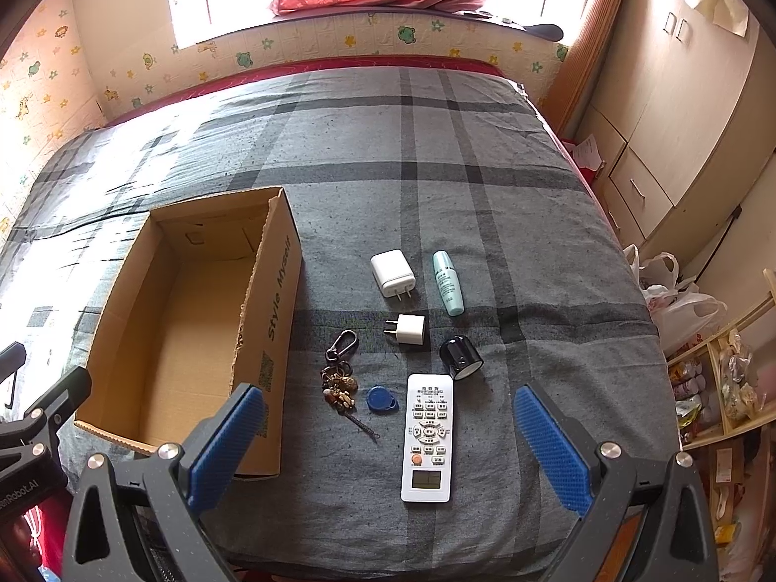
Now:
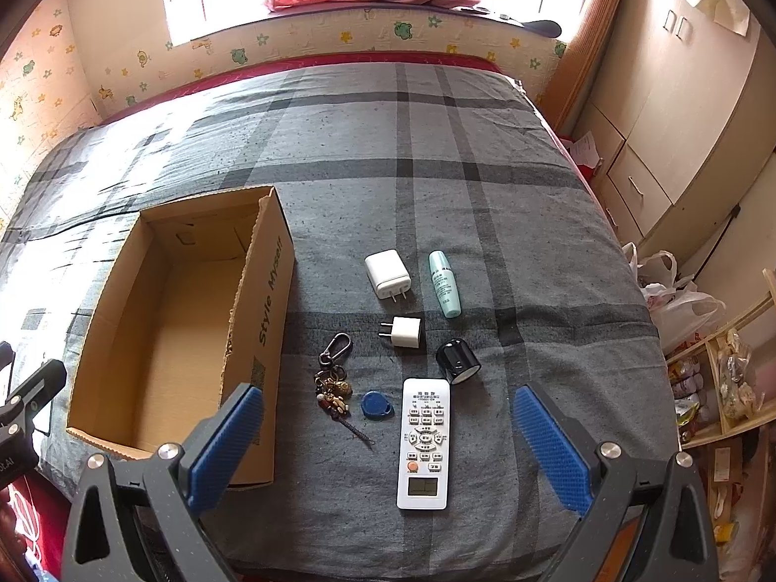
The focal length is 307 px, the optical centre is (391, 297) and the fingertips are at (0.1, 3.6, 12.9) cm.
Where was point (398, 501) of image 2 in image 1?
[402, 494]
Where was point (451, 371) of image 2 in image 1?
[454, 367]
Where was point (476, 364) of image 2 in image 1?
[478, 360]
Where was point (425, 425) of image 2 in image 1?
[429, 419]
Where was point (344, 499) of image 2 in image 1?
[348, 492]
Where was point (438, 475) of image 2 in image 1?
[442, 468]
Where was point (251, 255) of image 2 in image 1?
[261, 253]
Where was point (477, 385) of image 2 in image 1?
[479, 380]
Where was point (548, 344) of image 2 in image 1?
[549, 341]
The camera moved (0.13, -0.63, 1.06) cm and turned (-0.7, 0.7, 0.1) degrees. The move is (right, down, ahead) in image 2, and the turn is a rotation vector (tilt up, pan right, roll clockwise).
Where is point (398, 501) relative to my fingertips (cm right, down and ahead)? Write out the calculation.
Match in image 1: (402, 494)
Lens distortion: too large to triangulate
Depth by eye ~ 24.2 cm
Right of the camera ~ 0.7 cm
Down from the camera ~ 19.2 cm
Offset = (right, down, depth) - fingertips = (0.7, 19.2, 24.2) - (0.1, 3.6, 12.9) = (0.6, 15.6, 11.3) cm
Between the fingers? no
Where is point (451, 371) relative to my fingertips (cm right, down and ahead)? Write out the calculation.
Match in image 1: (454, 367)
Lens distortion: small
With the camera's turn undone = (454, 367) rotated by (0.7, -0.7, -0.1) degrees = (450, 363)
Shift in y = 363 - 371 = -8 px, too small to triangulate
Depth by eye ~ 29.2 cm
Right of the camera ~ 5.9 cm
Down from the camera ~ 7.3 cm
Offset = (right, down, depth) - fingertips = (5.9, 7.3, 29.2) - (0.1, 3.6, 12.9) = (5.8, 3.7, 16.3) cm
Between the fingers? no
